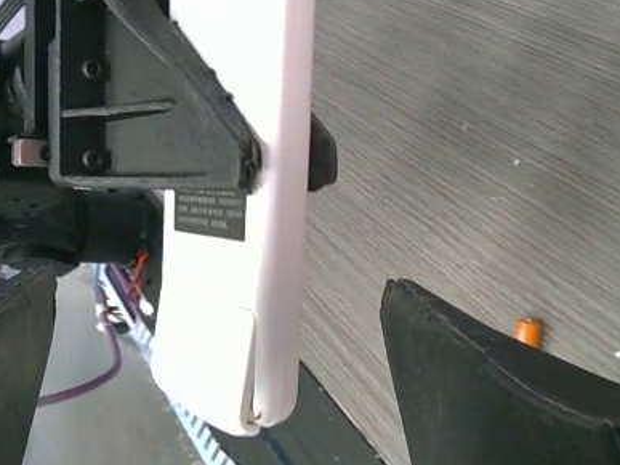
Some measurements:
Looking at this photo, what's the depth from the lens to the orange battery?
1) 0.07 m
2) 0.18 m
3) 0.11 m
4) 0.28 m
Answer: 4
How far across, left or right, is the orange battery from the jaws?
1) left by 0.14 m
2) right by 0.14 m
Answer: 2
